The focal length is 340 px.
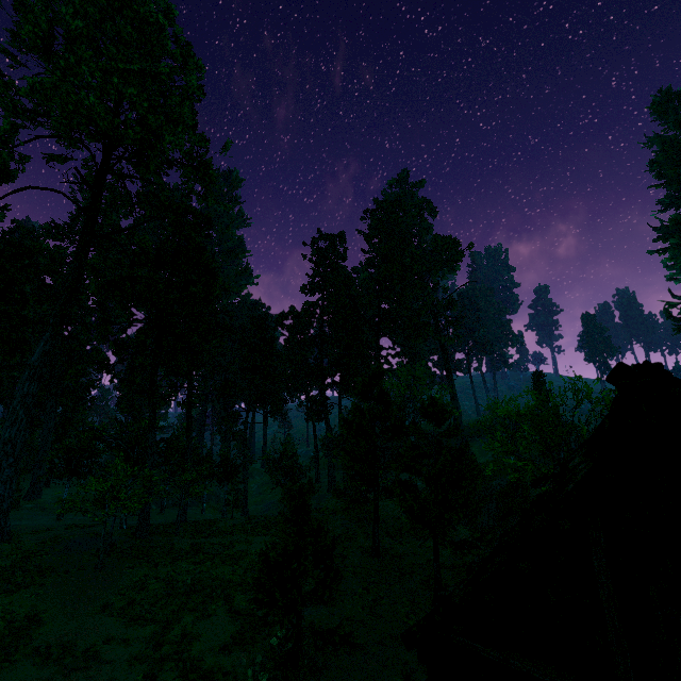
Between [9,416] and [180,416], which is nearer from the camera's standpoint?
[9,416]

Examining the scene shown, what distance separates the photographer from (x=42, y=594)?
15.7m

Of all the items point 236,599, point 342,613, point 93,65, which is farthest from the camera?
point 93,65

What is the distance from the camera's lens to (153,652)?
12.4 m

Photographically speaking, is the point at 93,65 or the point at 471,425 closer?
the point at 93,65

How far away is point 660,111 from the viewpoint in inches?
2665

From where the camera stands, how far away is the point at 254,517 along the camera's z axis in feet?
109

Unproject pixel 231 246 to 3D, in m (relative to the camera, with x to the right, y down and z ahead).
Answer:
(-23.96, -20.69, 74.81)

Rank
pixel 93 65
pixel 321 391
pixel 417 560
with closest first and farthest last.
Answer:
pixel 417 560 < pixel 93 65 < pixel 321 391

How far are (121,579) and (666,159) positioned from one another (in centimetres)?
10029

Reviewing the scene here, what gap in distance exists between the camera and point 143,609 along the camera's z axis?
15.7 metres

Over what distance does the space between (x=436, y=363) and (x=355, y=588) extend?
67664 mm

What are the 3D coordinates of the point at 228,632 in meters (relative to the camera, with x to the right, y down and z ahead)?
(-4.51, 11.73, 13.67)

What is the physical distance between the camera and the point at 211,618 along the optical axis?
1475cm

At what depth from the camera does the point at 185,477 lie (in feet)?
84.1

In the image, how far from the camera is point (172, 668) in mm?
11625

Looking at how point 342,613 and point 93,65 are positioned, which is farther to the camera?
point 93,65

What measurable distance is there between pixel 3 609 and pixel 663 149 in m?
102

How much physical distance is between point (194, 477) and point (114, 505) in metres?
8.30

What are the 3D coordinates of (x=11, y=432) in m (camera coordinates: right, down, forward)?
(-22.06, 6.17, 22.81)

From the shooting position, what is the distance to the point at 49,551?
66.5ft

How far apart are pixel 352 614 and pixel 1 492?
2329 centimetres

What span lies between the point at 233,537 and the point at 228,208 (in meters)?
29.7
